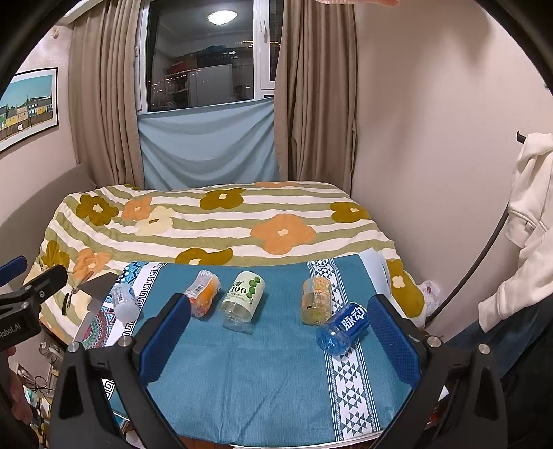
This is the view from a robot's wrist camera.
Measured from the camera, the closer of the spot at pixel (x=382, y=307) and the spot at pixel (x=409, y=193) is the spot at pixel (x=382, y=307).
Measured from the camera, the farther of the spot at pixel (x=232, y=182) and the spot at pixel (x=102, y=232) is the spot at pixel (x=232, y=182).
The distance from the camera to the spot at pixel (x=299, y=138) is 136.8 centimeters.
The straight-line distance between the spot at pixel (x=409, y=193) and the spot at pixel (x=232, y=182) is 127.1 centimeters.
